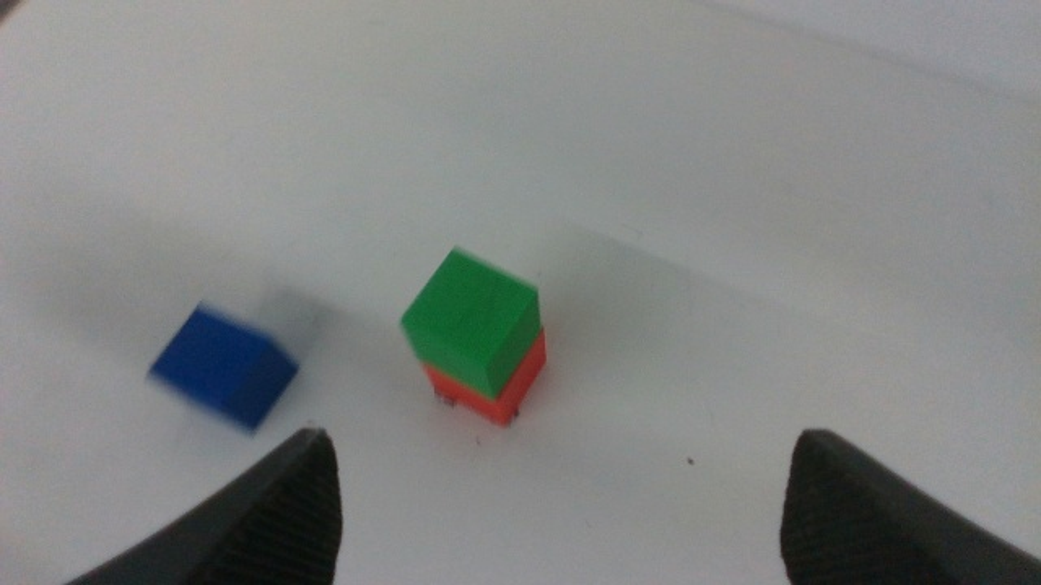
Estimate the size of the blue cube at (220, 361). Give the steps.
Actual size ~ 6.5 cm
Edges: (177, 335), (277, 396)
Size in pixels = sqrt((277 - 177)**2 + (396 - 335)**2) = 117 px
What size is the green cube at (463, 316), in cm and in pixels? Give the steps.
Actual size ~ 6.5 cm
Edges: (419, 292), (526, 350)
Size in pixels = sqrt((526 - 419)**2 + (350 - 292)**2) = 122 px
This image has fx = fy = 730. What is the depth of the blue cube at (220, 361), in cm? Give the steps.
Depth = focal length * actual size / size in pixels = 730 * 6.5 / 117 = 40.6 cm
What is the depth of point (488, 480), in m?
0.420
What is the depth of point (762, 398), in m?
0.434
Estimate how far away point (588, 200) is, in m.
0.500
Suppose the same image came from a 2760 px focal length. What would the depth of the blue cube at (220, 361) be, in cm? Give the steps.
Depth = focal length * actual size / size in pixels = 2760 * 6.5 / 117 = 153.3 cm
